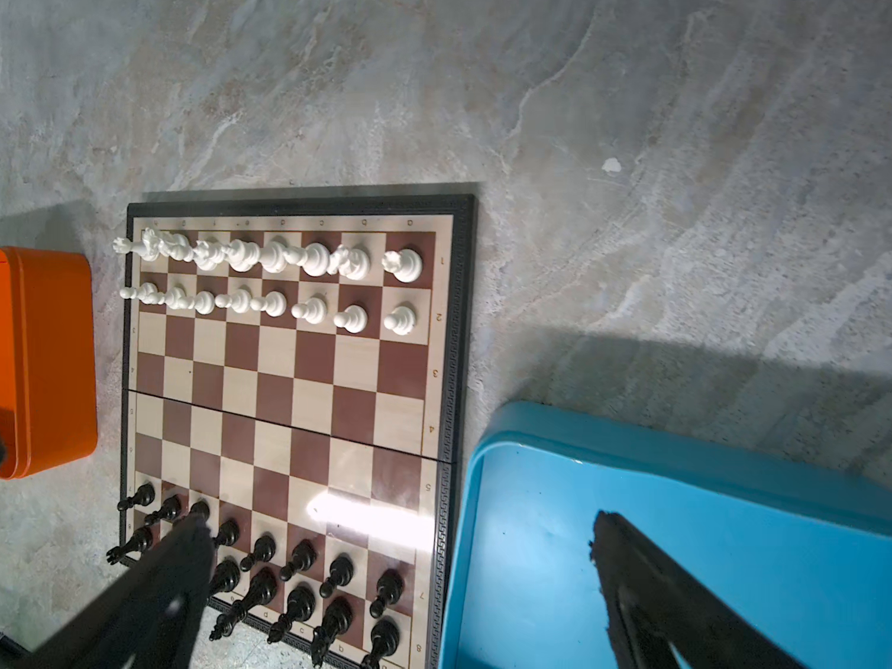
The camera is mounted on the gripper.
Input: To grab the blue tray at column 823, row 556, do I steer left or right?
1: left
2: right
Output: 2
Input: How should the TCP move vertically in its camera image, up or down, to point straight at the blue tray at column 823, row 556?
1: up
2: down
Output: 2
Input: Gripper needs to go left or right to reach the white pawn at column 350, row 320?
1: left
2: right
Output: 1
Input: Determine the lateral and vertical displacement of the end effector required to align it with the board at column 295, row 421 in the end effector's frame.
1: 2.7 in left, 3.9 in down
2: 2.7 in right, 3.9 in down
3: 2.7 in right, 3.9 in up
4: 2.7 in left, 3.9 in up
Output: 1
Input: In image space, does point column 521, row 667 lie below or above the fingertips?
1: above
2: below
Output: 2
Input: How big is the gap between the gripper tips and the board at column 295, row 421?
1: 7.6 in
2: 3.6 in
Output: 1
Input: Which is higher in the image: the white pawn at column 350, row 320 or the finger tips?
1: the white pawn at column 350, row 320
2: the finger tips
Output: 1
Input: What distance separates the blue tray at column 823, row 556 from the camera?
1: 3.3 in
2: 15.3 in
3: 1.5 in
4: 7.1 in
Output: 4
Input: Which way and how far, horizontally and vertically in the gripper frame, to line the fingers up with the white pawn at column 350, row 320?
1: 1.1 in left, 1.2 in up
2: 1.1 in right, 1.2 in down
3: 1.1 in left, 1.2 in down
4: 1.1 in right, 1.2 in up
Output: 3
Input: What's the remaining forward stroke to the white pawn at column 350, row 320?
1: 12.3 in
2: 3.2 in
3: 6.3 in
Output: 3
